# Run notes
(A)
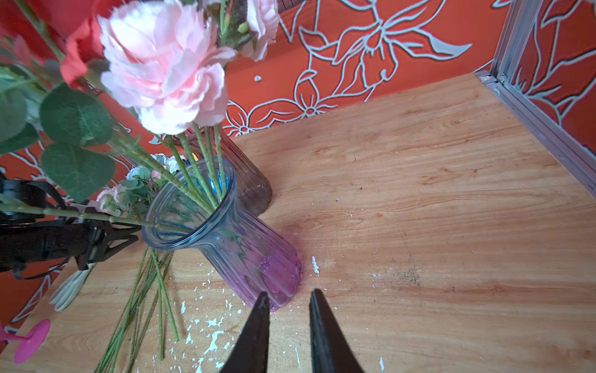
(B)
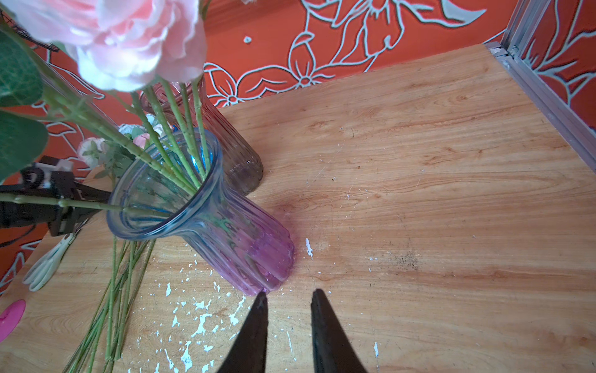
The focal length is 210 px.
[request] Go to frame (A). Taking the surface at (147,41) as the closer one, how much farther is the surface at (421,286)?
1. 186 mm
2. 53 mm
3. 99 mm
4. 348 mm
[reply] 1. 186 mm
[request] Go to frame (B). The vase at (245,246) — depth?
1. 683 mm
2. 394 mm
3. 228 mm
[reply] 3. 228 mm
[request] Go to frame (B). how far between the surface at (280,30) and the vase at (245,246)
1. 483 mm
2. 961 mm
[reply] 1. 483 mm
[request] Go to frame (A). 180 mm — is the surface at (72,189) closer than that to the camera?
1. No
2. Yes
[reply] 2. Yes
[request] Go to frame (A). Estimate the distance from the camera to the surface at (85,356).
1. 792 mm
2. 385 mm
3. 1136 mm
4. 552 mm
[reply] 2. 385 mm
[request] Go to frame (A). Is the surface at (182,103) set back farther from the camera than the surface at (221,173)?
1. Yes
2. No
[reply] 2. No
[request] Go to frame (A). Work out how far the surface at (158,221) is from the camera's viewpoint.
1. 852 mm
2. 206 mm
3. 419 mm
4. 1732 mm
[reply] 2. 206 mm
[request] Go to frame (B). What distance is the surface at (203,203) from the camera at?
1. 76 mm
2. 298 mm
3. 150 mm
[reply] 3. 150 mm
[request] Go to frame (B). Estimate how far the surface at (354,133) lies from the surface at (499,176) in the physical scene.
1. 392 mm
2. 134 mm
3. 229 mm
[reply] 3. 229 mm
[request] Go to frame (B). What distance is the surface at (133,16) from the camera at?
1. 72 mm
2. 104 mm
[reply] 1. 72 mm
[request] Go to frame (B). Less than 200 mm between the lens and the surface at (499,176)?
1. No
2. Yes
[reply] 1. No
